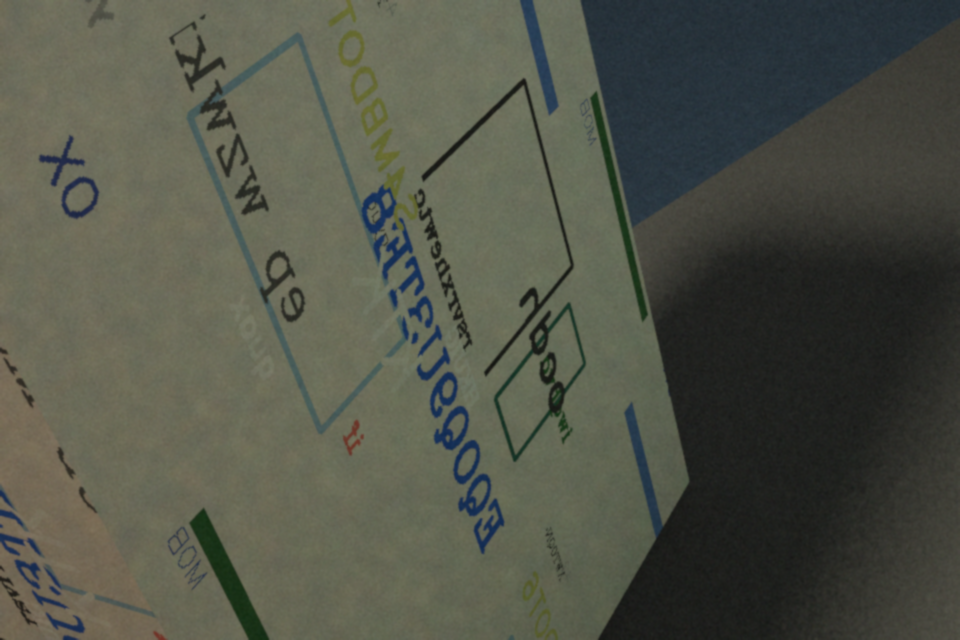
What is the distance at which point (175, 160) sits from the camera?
0.626 feet

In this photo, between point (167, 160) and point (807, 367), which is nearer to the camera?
point (167, 160)

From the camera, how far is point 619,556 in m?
0.329

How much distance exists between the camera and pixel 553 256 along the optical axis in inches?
11.31

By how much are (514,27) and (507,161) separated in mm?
28

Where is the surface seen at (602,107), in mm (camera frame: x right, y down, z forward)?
(29, -50, 300)

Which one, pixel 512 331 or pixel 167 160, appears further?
pixel 512 331

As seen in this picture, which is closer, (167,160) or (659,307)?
(167,160)

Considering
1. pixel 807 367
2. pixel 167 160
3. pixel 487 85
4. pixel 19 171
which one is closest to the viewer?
pixel 19 171

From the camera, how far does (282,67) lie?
208 mm

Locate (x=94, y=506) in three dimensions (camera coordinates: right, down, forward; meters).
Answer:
(-0.056, 0.027, 0.184)

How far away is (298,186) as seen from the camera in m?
0.214

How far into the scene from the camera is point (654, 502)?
344 millimetres

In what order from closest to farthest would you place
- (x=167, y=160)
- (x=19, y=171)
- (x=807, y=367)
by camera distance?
1. (x=19, y=171)
2. (x=167, y=160)
3. (x=807, y=367)

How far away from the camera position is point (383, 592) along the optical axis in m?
0.244

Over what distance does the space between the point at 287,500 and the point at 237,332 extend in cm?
3.3

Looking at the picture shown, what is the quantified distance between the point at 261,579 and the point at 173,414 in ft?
0.121

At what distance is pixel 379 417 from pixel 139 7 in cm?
8.9

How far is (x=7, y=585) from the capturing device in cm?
21.9

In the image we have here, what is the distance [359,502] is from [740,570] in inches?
5.29

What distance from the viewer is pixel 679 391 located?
15.73 inches

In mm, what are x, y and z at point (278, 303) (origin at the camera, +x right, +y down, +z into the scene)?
(-34, -3, 212)

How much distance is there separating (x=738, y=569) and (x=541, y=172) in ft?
0.401
